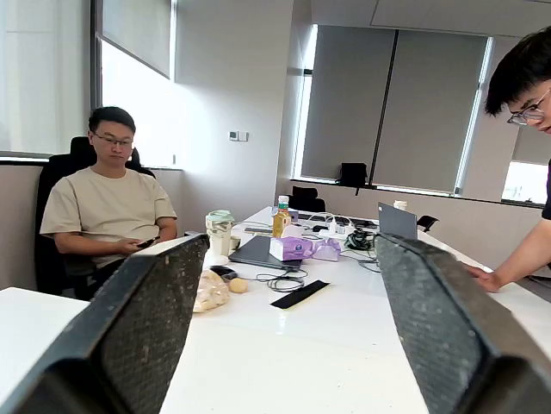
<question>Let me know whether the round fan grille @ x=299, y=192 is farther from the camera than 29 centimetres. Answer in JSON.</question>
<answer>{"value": null}</answer>
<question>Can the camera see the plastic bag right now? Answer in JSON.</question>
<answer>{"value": true}</answer>
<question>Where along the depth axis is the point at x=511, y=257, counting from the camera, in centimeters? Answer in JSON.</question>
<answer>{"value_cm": 82.9}</answer>
